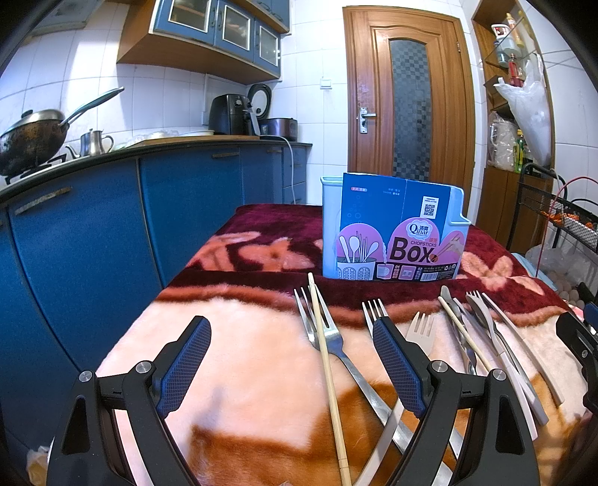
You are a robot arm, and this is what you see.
| depth to the surface at (316, 443) | 9.8 centimetres |
| the surface at (285, 445) depth estimate | 9.7 centimetres |
| camera proximity the surface at (305, 203) vs the surface at (381, 154) | The surface at (381, 154) |
| the surface at (472, 335) range from camera | 15.6 centimetres |
